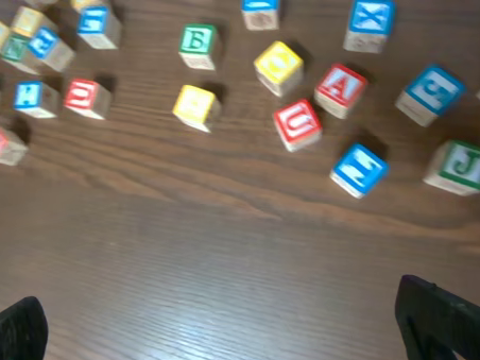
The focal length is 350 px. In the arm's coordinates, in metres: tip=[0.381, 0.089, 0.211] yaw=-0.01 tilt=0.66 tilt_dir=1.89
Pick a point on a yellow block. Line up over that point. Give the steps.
Yellow block: at (277, 63)
Spot straight below the gripper: (270, 276)
Gap right in the picture ≈ 0.015 m
Gap up in the picture ≈ 0.181 m
Picture right, in the arm's axes = (cos(yaw), sin(yaw)) = (cos(-0.01), sin(-0.01)) = (1.000, -0.010)
Picture up, in the arm's axes = (-sin(yaw), cos(yaw)) = (0.010, 1.000)
Move = gap right * picture right + gap up * picture up = 0.015 * (1.000, -0.010) + 0.181 * (0.010, 1.000) = (0.017, 0.181) m
Target = tip + move = (0.381, 0.089) + (0.017, 0.181) = (0.398, 0.270) m
Length of the move = sqrt(0.017^2 + 0.181^2) = 0.182 m
Lined up before moving (within 0.02 m)? 0.182 >= 0.02, so no
